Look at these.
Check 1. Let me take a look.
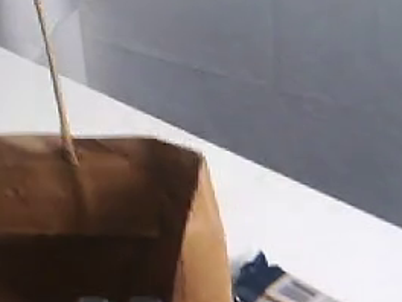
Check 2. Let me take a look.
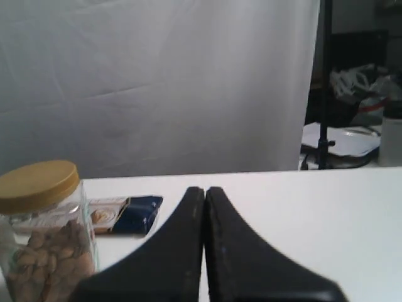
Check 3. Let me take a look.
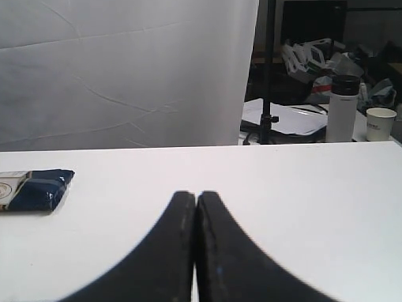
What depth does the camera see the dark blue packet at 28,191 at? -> 54.2 centimetres
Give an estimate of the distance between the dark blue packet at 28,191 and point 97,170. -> 12.4 centimetres
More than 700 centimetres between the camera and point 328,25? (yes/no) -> no
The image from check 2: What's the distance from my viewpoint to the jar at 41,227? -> 34.3 centimetres
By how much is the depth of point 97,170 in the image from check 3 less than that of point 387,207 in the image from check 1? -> 50.0 centimetres
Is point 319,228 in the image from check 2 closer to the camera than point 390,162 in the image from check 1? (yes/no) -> yes
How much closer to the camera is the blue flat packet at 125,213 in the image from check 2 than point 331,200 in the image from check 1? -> 16.8 centimetres
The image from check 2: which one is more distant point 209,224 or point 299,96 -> point 299,96
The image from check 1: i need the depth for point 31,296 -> 41.1 centimetres
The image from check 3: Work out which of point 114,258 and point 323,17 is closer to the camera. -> point 114,258
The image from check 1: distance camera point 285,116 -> 116.0 centimetres
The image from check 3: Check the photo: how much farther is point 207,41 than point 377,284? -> 56.1 centimetres
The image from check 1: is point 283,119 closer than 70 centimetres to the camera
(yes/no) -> no
